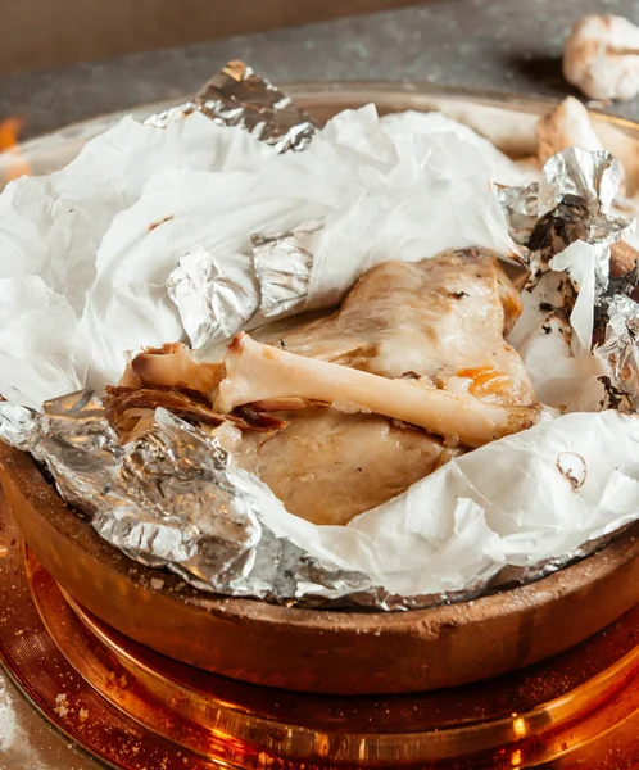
**Question:** Can you estimate how long the roasted lamb shank is?
A. 17.0 cm
B. 7.9 cm
C. 3.7 cm
**Answer:** A

**Question:** For this image, determine the depth of the roasted lamb shank.
A. 61.0 cm
B. 253.4 cm
C. 124.4 cm
**Answer:** A

